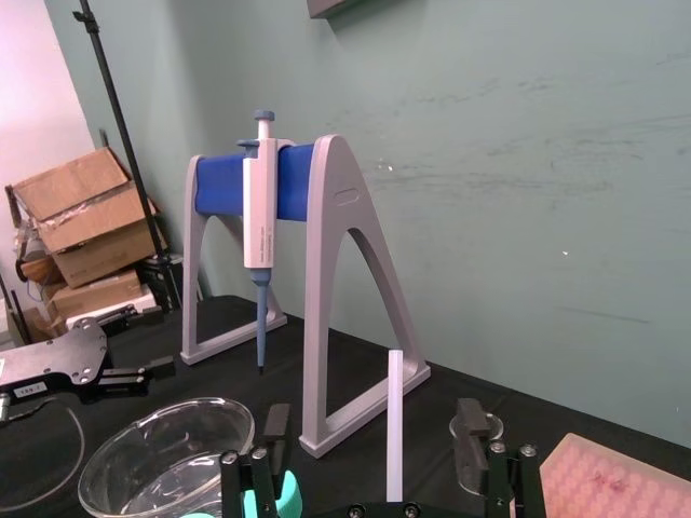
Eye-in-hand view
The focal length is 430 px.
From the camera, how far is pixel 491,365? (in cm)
77.2
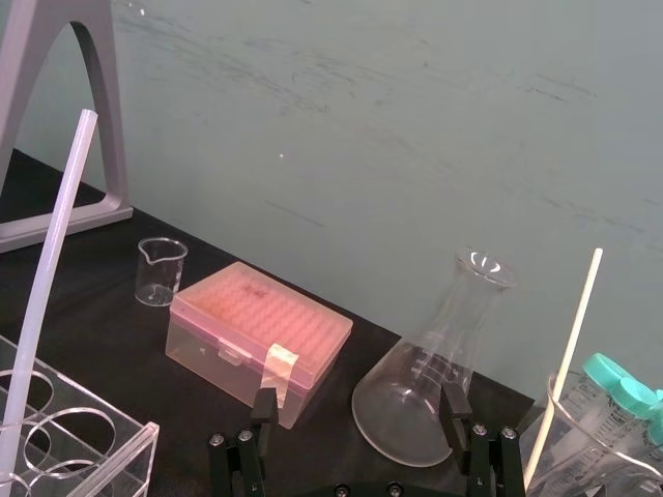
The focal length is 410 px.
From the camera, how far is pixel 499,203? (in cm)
59.9
